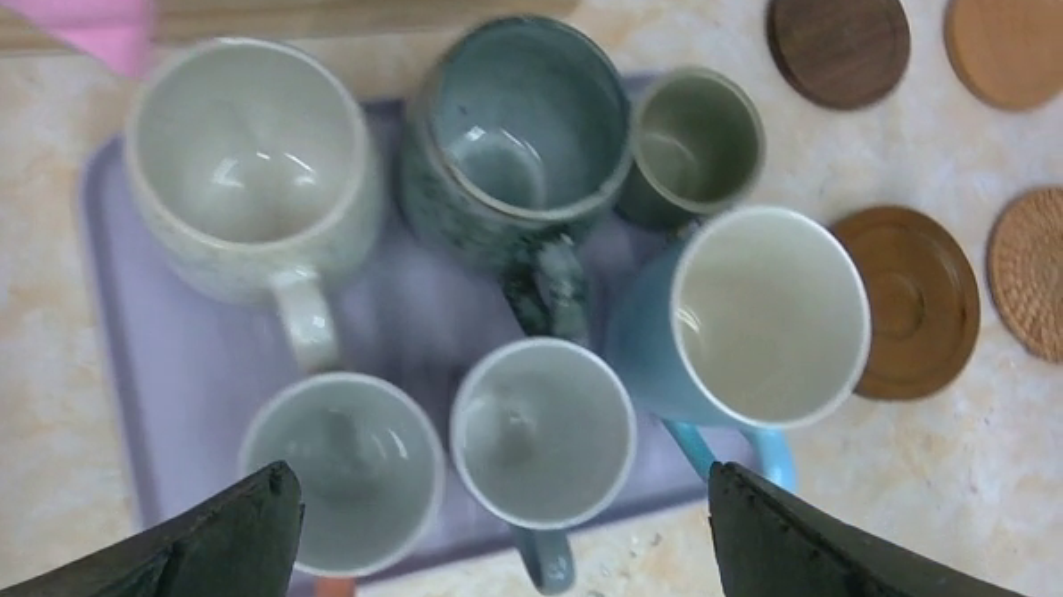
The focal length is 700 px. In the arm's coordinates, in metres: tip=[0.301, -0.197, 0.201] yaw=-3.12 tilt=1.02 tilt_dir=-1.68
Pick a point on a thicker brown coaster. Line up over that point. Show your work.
Thicker brown coaster: pixel (839, 38)
Going straight down, the gripper lands at: (453, 482)
Gap right in the picture ≈ 0.225 m
Gap up in the picture ≈ 0.249 m
Picture right, in the arm's axes = (cos(yaw), sin(yaw)) = (cos(-3.12), sin(-3.12)) = (-1.000, -0.022)
Picture up, in the arm's axes = (-sin(yaw), cos(yaw)) = (0.022, -1.000)
Move = gap right · picture right + gap up · picture up = 0.225 · (-1.000, -0.022) + 0.249 · (0.022, -1.000) = (-0.220, -0.254) m
New position = tip + move = (0.301, -0.197) + (-0.220, -0.254) = (0.081, -0.451) m
Length of the move = √((-0.220)² + (-0.254)²) = 0.336 m
Lined up before the move (within 0.02 m)? 0.336 ≥ 0.02, so no
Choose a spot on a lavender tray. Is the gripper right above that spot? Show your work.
Lavender tray: pixel (197, 362)
Going straight down, the gripper lands at: (453, 482)
Gap right in the picture ≈ -0.106 m
Gap up in the picture ≈ 0.053 m
Picture right, in the arm's axes = (cos(yaw), sin(yaw)) = (cos(-3.12), sin(-3.12)) = (-1.000, -0.022)
Picture up, in the arm's axes = (-sin(yaw), cos(yaw)) = (0.022, -1.000)
Move = gap right · picture right + gap up · picture up = -0.106 · (-1.000, -0.022) + 0.053 · (0.022, -1.000) = (0.107, -0.051) m
New position = tip + move = (0.301, -0.197) + (0.107, -0.051) = (0.408, -0.248) m
Length of the move = √(0.107² + (-0.051)²) = 0.119 m
Lined up (within 0.02 m)? 0.119 ≥ 0.02, so no
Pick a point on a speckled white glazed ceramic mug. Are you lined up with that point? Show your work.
Speckled white glazed ceramic mug: pixel (255, 180)
Going straight down, the gripper lands at: (453, 482)
Gap right in the picture ≈ -0.083 m
Gap up in the picture ≈ 0.137 m
Picture right, in the arm's axes = (cos(yaw), sin(yaw)) = (cos(-3.12), sin(-3.12)) = (-1.000, -0.022)
Picture up, in the arm's axes = (-sin(yaw), cos(yaw)) = (0.022, -1.000)
Move = gap right · picture right + gap up · picture up = -0.083 · (-1.000, -0.022) + 0.137 · (0.022, -1.000) = (0.086, -0.135) m
New position = tip + move = (0.301, -0.197) + (0.086, -0.135) = (0.387, -0.332) m
Length of the move = √(0.086² + (-0.135)²) = 0.160 m
Lined up (within 0.02 m)? 0.160 ≥ 0.02, so no
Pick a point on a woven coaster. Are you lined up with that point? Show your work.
Woven coaster: pixel (1024, 248)
Going straight down, the gripper lands at: (453, 482)
Gap right in the picture ≈ 0.348 m
Gap up in the picture ≈ 0.138 m
Picture right, in the arm's axes = (cos(yaw), sin(yaw)) = (cos(-3.12), sin(-3.12)) = (-1.000, -0.022)
Picture up, in the arm's axes = (-sin(yaw), cos(yaw)) = (0.022, -1.000)
Move = gap right · picture right + gap up · picture up = 0.348 · (-1.000, -0.022) + 0.138 · (0.022, -1.000) = (-0.345, -0.146) m
New position = tip + move = (0.301, -0.197) + (-0.345, -0.146) = (-0.044, -0.343) m
Length of the move = √((-0.345)² + (-0.146)²) = 0.375 m
Lined up (within 0.02 m)? 0.375 ≥ 0.02, so no
